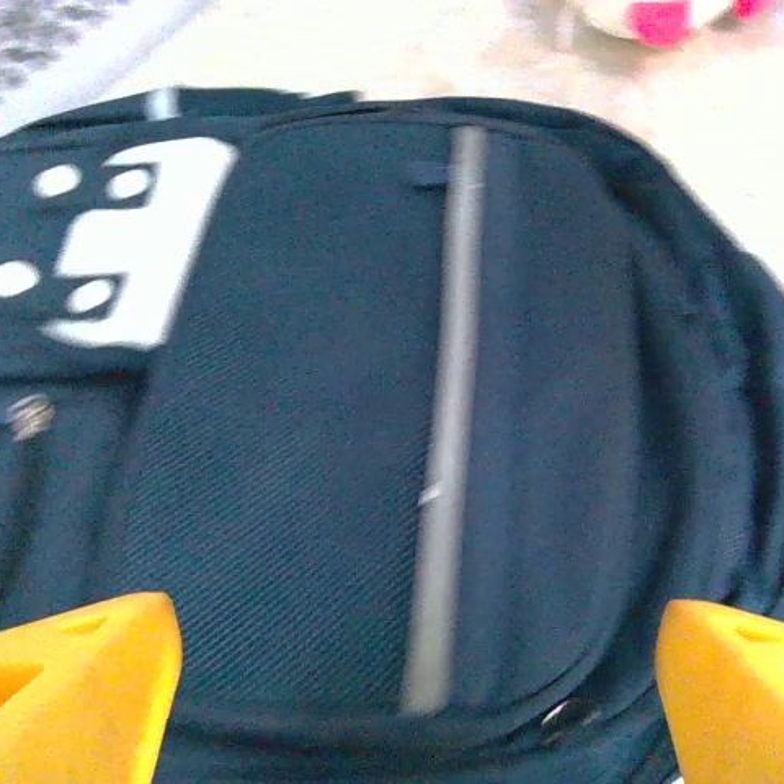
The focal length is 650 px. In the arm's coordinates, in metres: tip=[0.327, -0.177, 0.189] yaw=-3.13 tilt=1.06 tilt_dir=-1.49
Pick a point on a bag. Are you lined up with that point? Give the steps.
Bag: at (414, 384)
Spot straight below the gripper: (455, 718)
Offset right in the image ≈ -0.011 m
Offset up in the image ≈ 0.099 m
Image right, in the arm's axes = (cos(yaw), sin(yaw)) = (cos(-3.13), sin(-3.13)) = (-1.000, -0.012)
Image up, in the arm's axes = (-sin(yaw), cos(yaw)) = (0.012, -1.000)
Move = offset right × image right + offset up × image up = -0.011 × (-1.000, -0.012) + 0.099 × (0.012, -1.000) = (0.012, -0.099) m
New position = tip + move = (0.327, -0.177) + (0.012, -0.099) = (0.339, -0.276) m
Length of the move = √(0.012² + (-0.099)²) = 0.100 m
Lined up (within 0.02 m)? 0.100 ≥ 0.02, so no
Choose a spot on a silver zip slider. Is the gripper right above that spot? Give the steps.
Silver zip slider: at (28, 417)
Spot straight below the gripper: (455, 718)
Offset right in the image ≈ -0.160 m
Offset up in the image ≈ 0.104 m
Image right, in the arm's axes = (cos(yaw), sin(yaw)) = (cos(-3.13), sin(-3.13)) = (-1.000, -0.012)
Image up, in the arm's axes = (-sin(yaw), cos(yaw)) = (0.012, -1.000)
Move = offset right × image right + offset up × image up = -0.160 × (-1.000, -0.012) + 0.104 × (0.012, -1.000) = (0.161, -0.102) m
New position = tip + move = (0.327, -0.177) + (0.161, -0.102) = (0.488, -0.279) m
Length of the move = √(0.161² + (-0.102)²) = 0.191 m
Lined up (within 0.02 m)? 0.191 ≥ 0.02, so no
